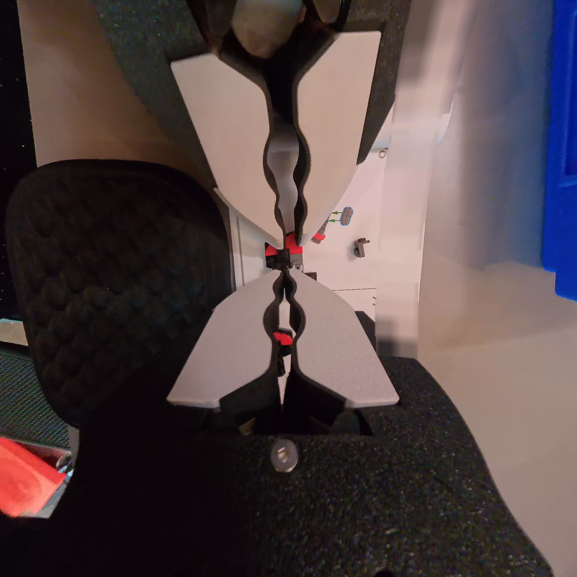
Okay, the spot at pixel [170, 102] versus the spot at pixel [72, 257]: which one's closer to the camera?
the spot at pixel [170, 102]
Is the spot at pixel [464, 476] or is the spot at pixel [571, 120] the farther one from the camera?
the spot at pixel [571, 120]
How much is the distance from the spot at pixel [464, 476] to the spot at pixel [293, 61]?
12.8 cm
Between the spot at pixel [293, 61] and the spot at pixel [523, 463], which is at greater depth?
the spot at pixel [523, 463]
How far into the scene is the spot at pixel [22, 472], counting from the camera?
93.3 cm
